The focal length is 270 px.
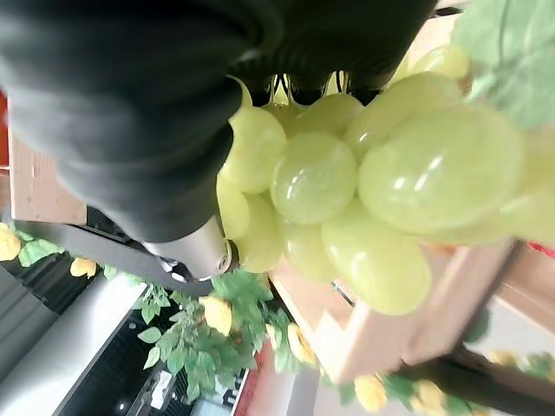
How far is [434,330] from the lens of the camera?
202mm

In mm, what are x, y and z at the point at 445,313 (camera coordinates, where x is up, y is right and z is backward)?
(-66, 129, -197)

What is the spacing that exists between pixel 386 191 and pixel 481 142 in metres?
0.022

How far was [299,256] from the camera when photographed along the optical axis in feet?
0.365

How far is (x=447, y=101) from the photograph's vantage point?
2.93 inches

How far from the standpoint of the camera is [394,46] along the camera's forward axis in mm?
73

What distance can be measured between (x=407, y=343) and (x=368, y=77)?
0.182 m

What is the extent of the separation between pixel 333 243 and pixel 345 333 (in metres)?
0.103

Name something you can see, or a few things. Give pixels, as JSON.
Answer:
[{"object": "grapes", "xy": [364, 172]}]

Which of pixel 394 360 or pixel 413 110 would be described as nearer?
pixel 413 110

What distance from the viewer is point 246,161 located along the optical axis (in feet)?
0.332

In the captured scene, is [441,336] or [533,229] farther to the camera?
[441,336]

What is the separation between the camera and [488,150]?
0.197 ft

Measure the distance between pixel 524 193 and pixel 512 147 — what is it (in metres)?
0.013

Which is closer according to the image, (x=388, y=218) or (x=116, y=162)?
(x=116, y=162)

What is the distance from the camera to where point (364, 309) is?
16.0cm

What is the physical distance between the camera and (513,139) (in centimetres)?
6.1

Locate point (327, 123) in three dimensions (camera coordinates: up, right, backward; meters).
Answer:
(0.035, 0.023, -0.099)
